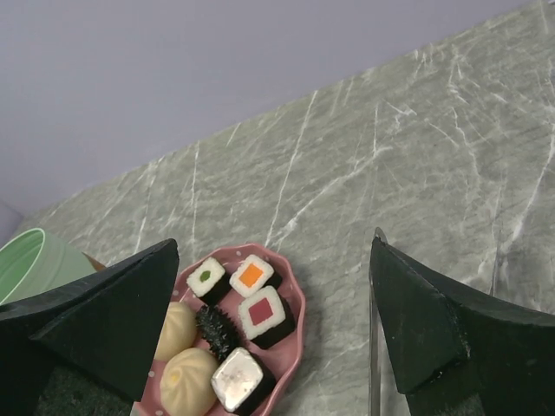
The direct distance between the point at (344, 250) and the pink scalloped plate at (288, 357) works out to 0.118 m.
In this photo, of the point at (486, 104) and the pink scalloped plate at (288, 357), the one closer to the camera is the pink scalloped plate at (288, 357).
The point at (513, 278) and the point at (486, 104) sit about 0.216 m from each other.
Straight-line distance, the point at (432, 133) to the point at (202, 319): 0.323 m.
Looking through the camera, the point at (344, 250) is about 0.349 m away.
Measured from the camera, the point at (432, 133) is 0.392 m away.
